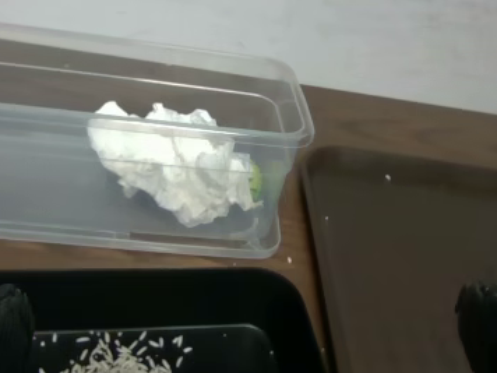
**Question:** fingertips—the black tray located at (233, 310) distance? In cm, please.
**Answer:** 19.2 centimeters

